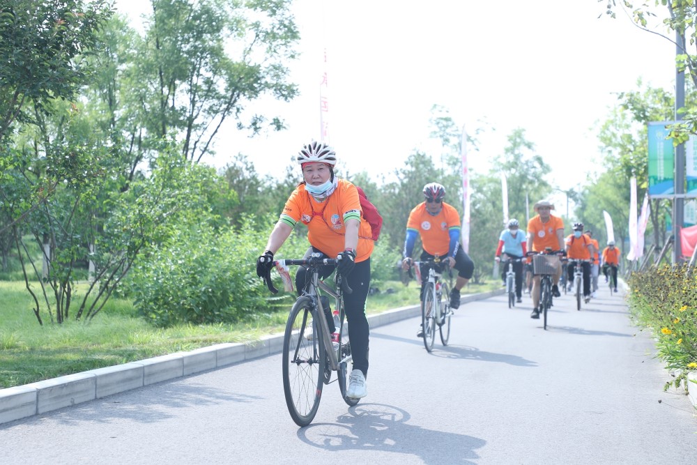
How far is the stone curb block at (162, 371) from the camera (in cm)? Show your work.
Edges: (143, 373), (183, 364)
Actual size ≈ 36.8 cm
Size in the image = sqrt((183 - 143)^2 + (373 - 364)^2) = 41 px
Focal length ≈ 790 px
Depth = focal length * actual size / size in the image = 790 * 36.8 / 41 = 709.1 cm
